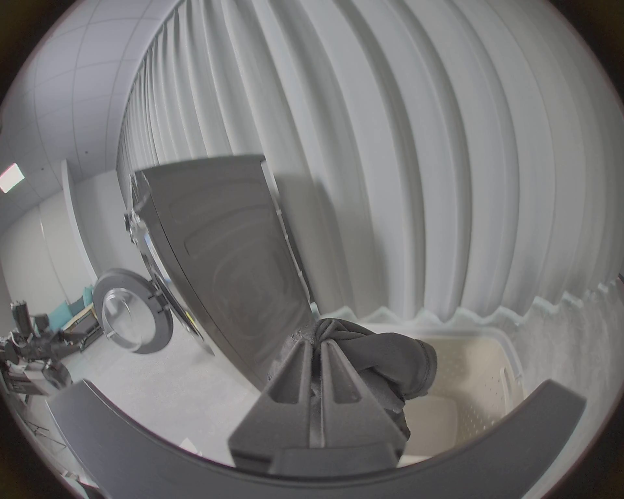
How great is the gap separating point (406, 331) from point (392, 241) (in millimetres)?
432

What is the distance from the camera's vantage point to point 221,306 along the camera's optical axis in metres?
0.379

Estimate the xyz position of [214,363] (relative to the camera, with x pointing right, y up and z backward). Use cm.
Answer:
(-54.8, -64.5, -75.7)

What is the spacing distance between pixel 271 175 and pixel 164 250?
511mm

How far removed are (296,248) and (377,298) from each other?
0.476m

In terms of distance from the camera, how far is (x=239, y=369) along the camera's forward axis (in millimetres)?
392

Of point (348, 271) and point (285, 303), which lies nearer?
point (285, 303)

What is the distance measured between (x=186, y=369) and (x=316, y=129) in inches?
54.66

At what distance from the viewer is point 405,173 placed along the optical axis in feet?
1.554

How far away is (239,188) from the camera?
44.7 centimetres

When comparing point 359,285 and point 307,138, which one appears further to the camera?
point 359,285

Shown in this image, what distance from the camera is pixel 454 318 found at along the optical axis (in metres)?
0.589

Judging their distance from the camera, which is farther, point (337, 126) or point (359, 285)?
point (359, 285)

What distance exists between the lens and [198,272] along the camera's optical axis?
0.339 meters

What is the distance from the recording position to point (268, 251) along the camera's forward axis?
53.8 cm

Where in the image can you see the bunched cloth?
(383,360)

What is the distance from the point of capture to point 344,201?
62.3 centimetres

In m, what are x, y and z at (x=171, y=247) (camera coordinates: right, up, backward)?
(-0.294, 0.003, -0.290)
